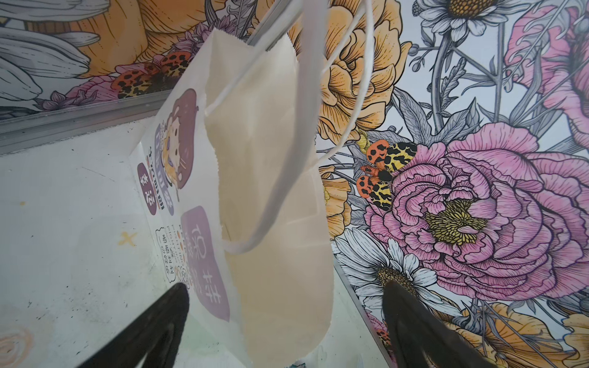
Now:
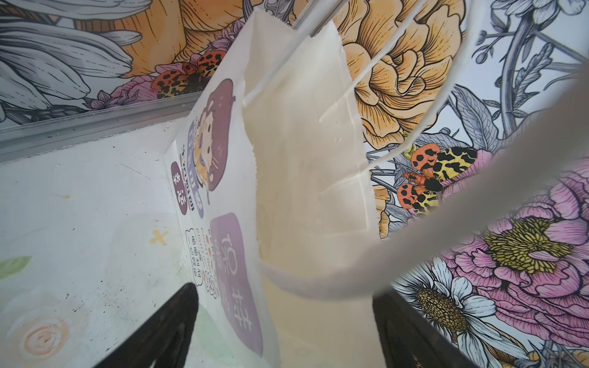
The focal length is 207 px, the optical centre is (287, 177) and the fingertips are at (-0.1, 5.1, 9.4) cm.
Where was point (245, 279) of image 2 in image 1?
[213, 259]
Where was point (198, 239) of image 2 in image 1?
[170, 236]
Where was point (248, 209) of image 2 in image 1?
[212, 201]
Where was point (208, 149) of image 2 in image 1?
[176, 151]
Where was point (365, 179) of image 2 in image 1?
[315, 173]
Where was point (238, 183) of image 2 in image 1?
[203, 180]
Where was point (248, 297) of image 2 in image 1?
[216, 274]
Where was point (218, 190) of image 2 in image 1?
[186, 187]
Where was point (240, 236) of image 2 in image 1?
[207, 224]
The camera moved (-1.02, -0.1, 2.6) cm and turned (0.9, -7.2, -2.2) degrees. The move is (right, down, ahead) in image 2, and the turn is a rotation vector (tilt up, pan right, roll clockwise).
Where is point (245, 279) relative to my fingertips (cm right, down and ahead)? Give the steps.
Match in image 1: (213, 259)
Lens distortion: small
Without the rotation = (213, 259) rotated by (-0.9, 7.2, 2.2) degrees = (238, 257)
Parallax in y = 257 - 279 = -22 px
Pixels from centre = 257 - 177 = 80 px
Depth = (focal length * move down - pixels from centre * move ahead) / parallax = (207 * (-0.1) - 80 * 2.6) / (-22) = (-20.7 - 208) / (-22) = -228.7 / (-22) = 10.4 cm
Right of the camera ~ -2.1 cm
Down from the camera ~ 4.8 cm
From the fingertips = (right, down, depth) - fingertips = (-2.1, 4.8, 10.4) - (-0.1, 5.1, 9.4) = (-2.0, -0.3, 1.0) cm
Between the fingers? maybe
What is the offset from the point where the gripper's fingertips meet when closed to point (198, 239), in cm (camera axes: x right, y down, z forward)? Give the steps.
Match in image 1: (170, 236)
Lens distortion: small
Without the rotation = (170, 236) rotated by (-0.9, 7.2, 2.2) degrees = (200, 232)
Parallax in y = 232 - 239 = -7 px, too small to triangulate
Depth by eye ~ 23.3 cm
Right of the camera ~ -9.9 cm
Down from the camera ~ 6.6 cm
From the fingertips = (right, down, depth) - fingertips = (-9.9, 6.6, 23.3) - (-0.1, 5.1, 9.4) = (-9.8, 1.5, 13.9) cm
Between the fingers? no
